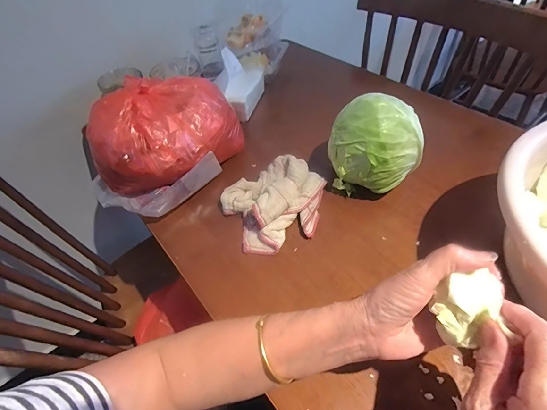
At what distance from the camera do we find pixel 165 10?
1.722 feet

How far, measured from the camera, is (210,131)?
46.8cm

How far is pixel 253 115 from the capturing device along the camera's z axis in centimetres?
65.7

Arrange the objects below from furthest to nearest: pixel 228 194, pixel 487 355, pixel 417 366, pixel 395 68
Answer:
pixel 395 68 > pixel 228 194 > pixel 417 366 > pixel 487 355

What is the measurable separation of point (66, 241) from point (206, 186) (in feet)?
1.47

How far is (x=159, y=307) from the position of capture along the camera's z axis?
63.1cm

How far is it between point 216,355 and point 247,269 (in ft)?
0.45

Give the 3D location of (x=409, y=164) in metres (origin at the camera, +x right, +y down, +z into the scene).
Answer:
(0.188, -0.056, 0.418)

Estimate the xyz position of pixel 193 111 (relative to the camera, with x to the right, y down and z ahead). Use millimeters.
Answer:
(-121, -141, 458)

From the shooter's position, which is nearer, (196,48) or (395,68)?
(196,48)

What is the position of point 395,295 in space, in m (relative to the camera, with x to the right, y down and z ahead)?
(0.095, 0.071, 0.235)

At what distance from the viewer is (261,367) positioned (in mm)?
274

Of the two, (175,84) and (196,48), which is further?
(196,48)

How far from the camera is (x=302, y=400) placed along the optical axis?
302 millimetres

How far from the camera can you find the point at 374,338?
244mm

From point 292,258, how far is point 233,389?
0.575 feet

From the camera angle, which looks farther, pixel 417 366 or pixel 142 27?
pixel 142 27

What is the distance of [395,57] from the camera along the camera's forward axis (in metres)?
0.78

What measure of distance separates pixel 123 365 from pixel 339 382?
0.21 metres

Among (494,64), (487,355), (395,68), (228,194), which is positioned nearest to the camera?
(487,355)

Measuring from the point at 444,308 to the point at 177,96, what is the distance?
17.32 inches

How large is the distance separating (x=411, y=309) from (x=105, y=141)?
1.449 feet

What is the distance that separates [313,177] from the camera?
1.570ft
